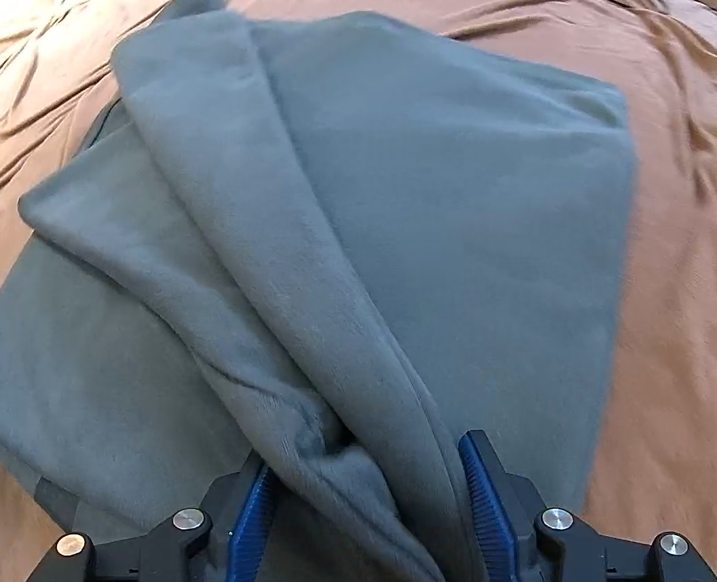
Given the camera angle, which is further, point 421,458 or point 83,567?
point 421,458

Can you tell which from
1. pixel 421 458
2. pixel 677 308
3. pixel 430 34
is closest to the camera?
pixel 421 458

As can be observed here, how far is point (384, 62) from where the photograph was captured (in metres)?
0.23

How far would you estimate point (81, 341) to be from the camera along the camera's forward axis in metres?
0.17

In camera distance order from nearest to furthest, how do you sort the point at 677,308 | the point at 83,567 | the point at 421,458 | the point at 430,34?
the point at 83,567 < the point at 421,458 < the point at 677,308 < the point at 430,34

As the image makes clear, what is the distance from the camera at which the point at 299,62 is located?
0.24 m

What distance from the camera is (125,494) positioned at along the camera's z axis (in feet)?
0.44

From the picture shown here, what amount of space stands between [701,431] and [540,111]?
0.18 meters

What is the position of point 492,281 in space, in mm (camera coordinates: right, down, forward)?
(53, -4, 167)

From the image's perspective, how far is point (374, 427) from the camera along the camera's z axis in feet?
0.40

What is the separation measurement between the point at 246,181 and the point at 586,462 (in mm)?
170

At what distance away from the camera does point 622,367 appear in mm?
160

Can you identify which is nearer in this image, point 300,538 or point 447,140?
point 300,538

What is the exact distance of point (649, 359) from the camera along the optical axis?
16.0 cm

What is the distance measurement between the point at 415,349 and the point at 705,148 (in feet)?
0.85

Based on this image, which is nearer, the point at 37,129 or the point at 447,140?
the point at 447,140

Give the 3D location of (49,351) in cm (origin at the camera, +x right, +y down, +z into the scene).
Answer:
(-14.6, 2.4, 16.7)

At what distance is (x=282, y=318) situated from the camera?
0.14 metres

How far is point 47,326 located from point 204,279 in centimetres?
9.8

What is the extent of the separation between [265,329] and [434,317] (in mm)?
62

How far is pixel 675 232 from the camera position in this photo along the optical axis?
0.618ft

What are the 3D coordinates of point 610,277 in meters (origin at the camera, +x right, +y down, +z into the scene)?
(0.111, -0.009, 0.171)

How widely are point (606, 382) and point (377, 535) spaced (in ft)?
0.36
